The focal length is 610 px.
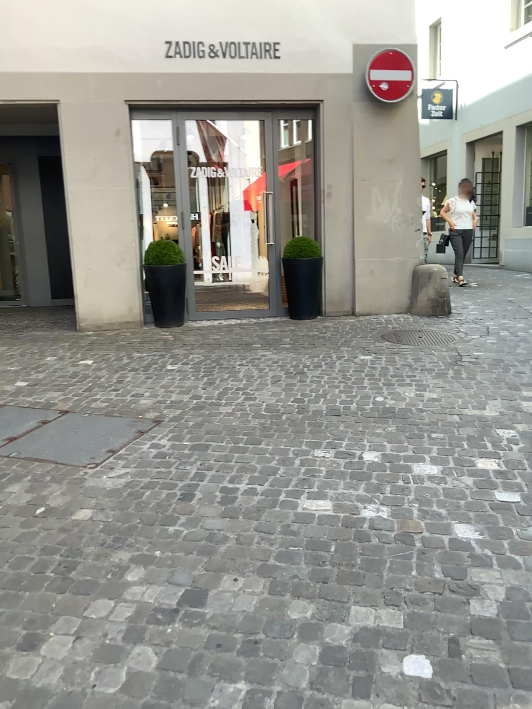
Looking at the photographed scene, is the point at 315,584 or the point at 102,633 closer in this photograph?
the point at 102,633

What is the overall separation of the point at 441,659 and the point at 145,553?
1.15 meters

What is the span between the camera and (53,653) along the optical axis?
187 centimetres

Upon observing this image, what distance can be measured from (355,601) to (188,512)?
90cm

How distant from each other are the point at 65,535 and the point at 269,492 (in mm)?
900

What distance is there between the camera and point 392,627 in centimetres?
192

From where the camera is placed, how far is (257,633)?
192cm

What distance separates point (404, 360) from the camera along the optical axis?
488 cm

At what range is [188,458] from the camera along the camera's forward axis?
3243mm

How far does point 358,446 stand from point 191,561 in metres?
1.28

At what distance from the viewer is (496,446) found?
10.6 feet

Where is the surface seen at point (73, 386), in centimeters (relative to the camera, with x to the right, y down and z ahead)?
(-141, 24, 449)

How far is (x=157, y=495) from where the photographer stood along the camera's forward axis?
2.84 m

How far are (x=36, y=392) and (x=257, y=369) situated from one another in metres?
1.63

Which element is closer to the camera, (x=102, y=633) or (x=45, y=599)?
(x=102, y=633)

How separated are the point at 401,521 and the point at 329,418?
4.08 feet

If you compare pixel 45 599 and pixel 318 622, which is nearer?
pixel 318 622

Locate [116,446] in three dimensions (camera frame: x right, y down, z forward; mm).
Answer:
(-833, 517, 3432)

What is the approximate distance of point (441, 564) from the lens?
7.33 ft

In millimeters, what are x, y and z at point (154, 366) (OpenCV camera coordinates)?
(-893, 96, 4905)

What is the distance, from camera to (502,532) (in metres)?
2.41
